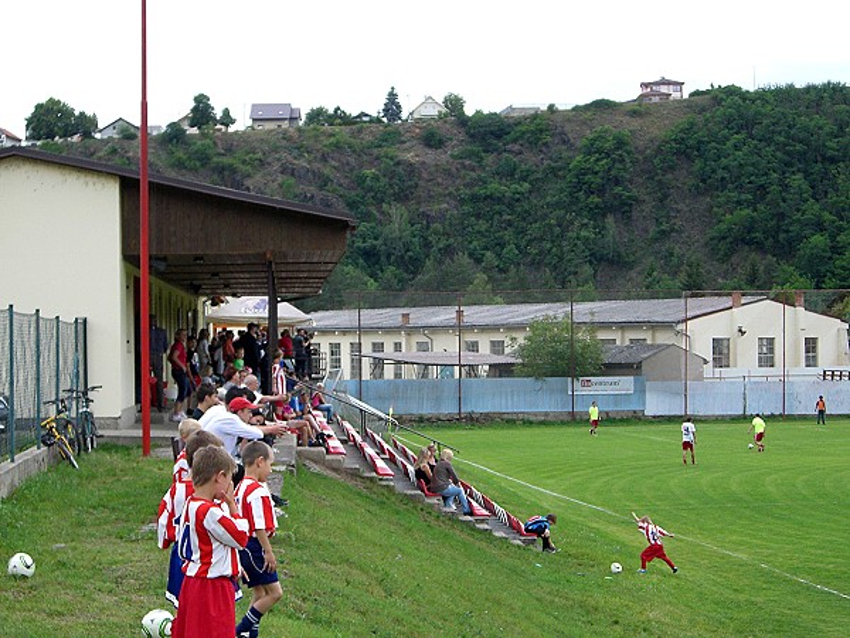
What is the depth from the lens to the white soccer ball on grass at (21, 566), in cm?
1109.4
